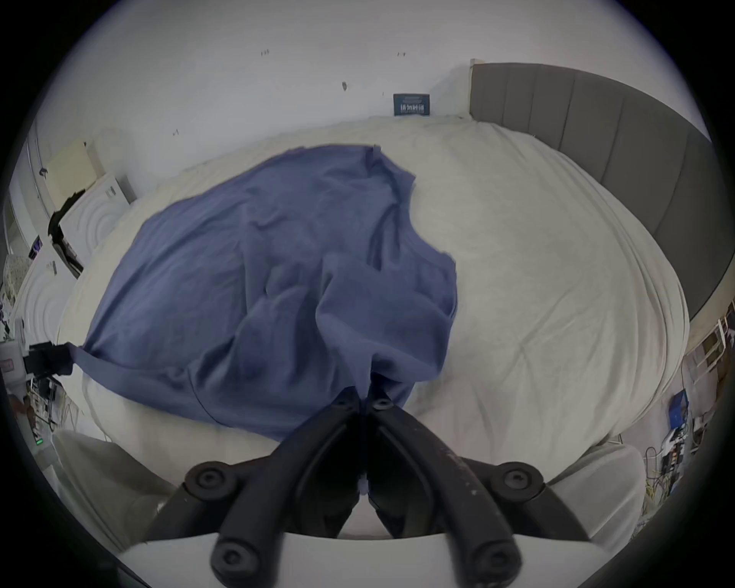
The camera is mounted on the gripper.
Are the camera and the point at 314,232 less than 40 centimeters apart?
Yes
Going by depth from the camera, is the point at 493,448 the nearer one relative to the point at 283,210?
Yes
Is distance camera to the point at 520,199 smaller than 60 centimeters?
Yes
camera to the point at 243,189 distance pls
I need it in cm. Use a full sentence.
Seen from the camera, the point at 243,189 lies at a depth of 31.1 centimeters.
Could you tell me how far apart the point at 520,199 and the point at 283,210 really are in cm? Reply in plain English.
Straight-line distance, the point at 520,199 to the point at 283,210: 33.5 centimeters.
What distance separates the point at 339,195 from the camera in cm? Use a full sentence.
The depth at the point at 339,195 is 25.8 centimeters.
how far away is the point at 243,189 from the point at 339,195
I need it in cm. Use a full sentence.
The Euclidean distance from the point at 339,195 to the point at 243,189 measures 19.8 centimeters.
